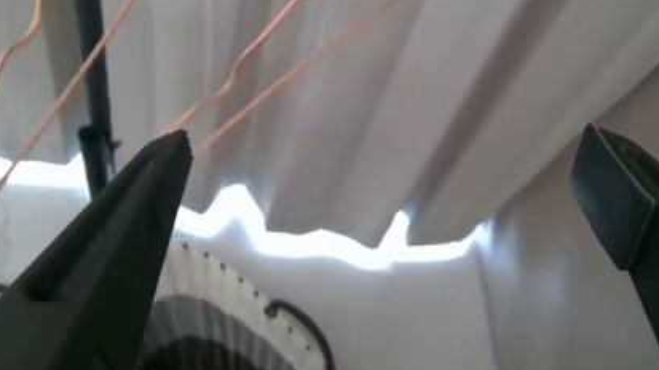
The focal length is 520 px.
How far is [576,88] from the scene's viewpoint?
0.973 metres

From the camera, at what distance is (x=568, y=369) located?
1.136 meters

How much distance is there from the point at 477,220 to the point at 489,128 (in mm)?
379

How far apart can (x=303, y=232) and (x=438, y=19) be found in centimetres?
71.1

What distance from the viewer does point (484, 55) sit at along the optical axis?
0.859m

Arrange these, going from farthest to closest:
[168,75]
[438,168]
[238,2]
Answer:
1. [438,168]
2. [168,75]
3. [238,2]

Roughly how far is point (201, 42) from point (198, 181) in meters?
0.402

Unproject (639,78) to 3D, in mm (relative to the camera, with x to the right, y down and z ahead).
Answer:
(595, -204, 957)

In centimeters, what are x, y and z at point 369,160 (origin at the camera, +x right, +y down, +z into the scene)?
(8.6, -5.5, 112.0)

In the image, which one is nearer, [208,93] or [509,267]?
[208,93]

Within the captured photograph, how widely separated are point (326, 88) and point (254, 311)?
1.352ft

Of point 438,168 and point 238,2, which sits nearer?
point 238,2

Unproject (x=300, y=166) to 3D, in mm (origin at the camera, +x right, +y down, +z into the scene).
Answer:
(-64, -42, 1141)

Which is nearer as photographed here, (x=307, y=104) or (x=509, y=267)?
(x=307, y=104)

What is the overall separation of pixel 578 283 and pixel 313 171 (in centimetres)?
64.9

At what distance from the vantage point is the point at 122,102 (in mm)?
1043

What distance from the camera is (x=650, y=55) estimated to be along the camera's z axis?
90.1 centimetres

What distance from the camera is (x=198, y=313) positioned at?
0.942 m

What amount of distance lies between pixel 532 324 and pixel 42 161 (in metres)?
1.247

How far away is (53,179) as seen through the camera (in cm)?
125.8

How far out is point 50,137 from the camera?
1.160 m

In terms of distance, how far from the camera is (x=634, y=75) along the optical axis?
950 mm

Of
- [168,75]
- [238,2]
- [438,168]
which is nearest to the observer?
[238,2]
